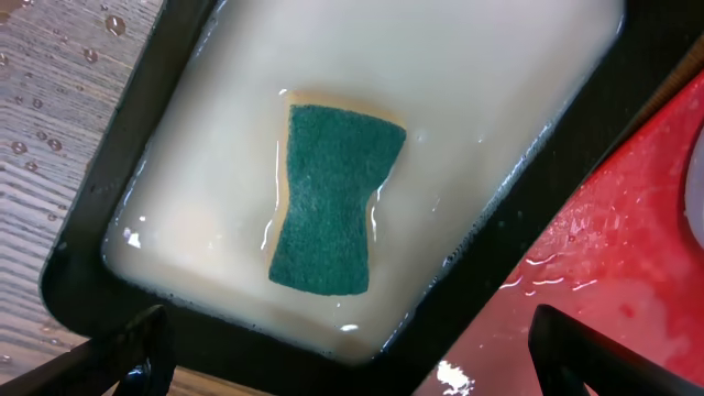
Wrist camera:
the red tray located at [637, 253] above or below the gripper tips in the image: above
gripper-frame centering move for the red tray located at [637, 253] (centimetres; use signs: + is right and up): (19.5, -6.7)
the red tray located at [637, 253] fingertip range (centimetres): 24.4
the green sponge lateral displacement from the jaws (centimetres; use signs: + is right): -1.1
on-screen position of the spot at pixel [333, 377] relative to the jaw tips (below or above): below
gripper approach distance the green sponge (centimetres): 9.3
